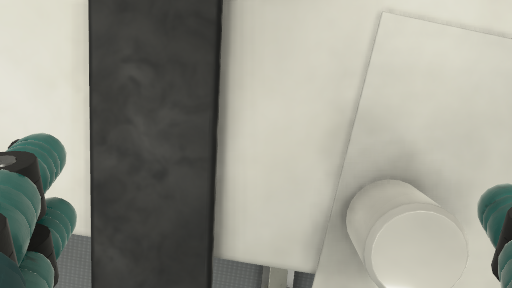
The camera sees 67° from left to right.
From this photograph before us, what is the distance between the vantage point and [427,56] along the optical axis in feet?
1.242

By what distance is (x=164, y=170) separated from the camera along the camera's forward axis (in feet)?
1.276

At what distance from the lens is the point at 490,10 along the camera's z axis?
1.226 feet

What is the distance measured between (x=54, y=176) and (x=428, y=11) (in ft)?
1.225

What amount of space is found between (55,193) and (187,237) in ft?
0.510

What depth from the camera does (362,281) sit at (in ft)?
1.361

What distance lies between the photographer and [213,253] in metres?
0.413

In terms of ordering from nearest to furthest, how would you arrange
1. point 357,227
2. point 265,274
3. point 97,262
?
point 357,227 → point 97,262 → point 265,274

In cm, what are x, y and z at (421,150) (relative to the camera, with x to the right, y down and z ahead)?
(16.8, 0.7, 39.2)

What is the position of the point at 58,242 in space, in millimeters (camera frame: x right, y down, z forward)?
(-59, 30, 116)

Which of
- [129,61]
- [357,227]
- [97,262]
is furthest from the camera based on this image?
[97,262]

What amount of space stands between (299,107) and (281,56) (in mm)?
54

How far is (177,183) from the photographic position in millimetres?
390

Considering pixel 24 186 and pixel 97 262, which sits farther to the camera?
pixel 97 262

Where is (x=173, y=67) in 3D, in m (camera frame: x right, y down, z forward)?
(-0.080, -0.074, 0.374)

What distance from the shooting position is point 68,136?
1.349 feet

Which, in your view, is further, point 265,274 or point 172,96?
point 265,274

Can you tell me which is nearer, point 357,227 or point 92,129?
point 357,227

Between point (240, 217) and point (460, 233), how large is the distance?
209 millimetres

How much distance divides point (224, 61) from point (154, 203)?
6.34 inches

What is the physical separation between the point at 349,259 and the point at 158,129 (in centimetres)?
24.1

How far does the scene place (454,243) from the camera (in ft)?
1.016

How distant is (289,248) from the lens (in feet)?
1.370
